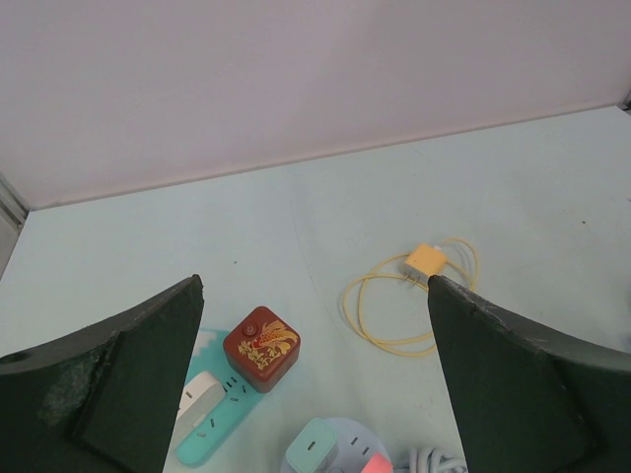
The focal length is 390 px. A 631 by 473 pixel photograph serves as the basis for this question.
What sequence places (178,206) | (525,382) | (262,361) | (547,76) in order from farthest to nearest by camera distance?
(547,76) → (178,206) → (262,361) → (525,382)

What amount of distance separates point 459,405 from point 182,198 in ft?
1.97

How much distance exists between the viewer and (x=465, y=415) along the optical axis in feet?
0.37

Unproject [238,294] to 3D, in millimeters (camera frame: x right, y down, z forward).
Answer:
(-105, 71, 502)

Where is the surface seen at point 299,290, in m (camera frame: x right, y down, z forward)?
(-0.026, 0.066, 0.500)

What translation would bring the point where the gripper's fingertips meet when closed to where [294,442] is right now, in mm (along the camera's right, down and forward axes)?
(-18, 149, 165)

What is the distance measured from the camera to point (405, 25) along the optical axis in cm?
57.8

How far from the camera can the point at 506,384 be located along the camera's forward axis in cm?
8.7

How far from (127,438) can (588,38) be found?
2.838 feet

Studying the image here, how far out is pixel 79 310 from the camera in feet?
1.64

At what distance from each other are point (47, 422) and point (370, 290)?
44.4cm

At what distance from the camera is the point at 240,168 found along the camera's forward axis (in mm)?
697

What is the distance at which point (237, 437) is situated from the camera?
1.260 feet

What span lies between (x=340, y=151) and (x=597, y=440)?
683 mm

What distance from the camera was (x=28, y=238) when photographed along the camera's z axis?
1.957ft

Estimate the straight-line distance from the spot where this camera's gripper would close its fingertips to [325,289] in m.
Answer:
0.35

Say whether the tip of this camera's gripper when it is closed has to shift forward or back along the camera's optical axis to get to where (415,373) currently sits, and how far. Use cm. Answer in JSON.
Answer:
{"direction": "forward", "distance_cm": 26.8}

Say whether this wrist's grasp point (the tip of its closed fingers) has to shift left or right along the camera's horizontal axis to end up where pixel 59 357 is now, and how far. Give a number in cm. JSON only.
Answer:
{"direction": "left", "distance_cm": 4.9}

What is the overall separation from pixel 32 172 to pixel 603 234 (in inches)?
34.36

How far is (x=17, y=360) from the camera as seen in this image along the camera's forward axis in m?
0.07

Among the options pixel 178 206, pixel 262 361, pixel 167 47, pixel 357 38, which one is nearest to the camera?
pixel 262 361

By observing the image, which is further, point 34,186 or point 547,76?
point 547,76

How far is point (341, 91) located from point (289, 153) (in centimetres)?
14.2

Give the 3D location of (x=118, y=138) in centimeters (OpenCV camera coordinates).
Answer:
(-31.8, -16.0, 60.7)

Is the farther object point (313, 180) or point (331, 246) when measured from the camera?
point (313, 180)

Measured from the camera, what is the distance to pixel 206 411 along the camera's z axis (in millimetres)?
356

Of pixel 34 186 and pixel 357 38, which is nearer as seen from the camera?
pixel 357 38
